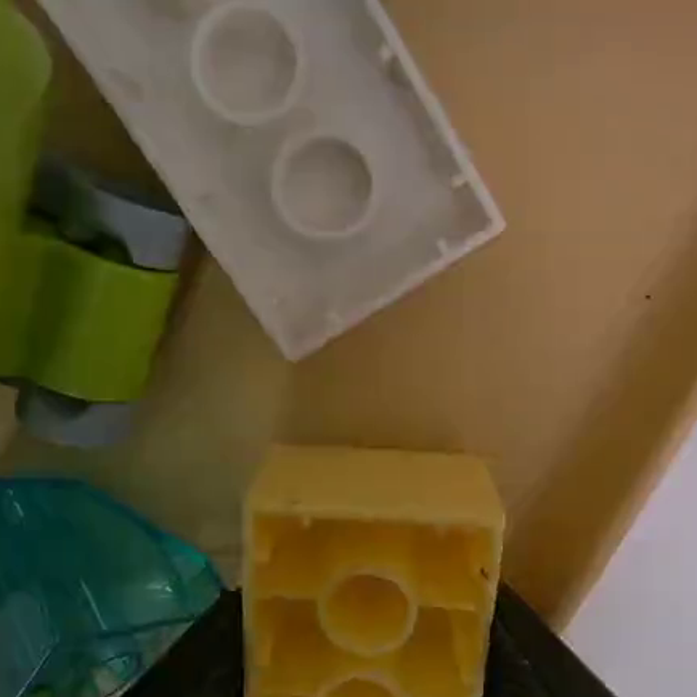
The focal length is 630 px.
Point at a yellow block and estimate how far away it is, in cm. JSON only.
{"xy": [374, 562], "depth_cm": 7.6}
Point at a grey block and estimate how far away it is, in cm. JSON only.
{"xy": [269, 153], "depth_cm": 7.5}
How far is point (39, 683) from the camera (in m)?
0.08
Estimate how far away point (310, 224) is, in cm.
7.8
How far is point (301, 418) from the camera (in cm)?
9.8
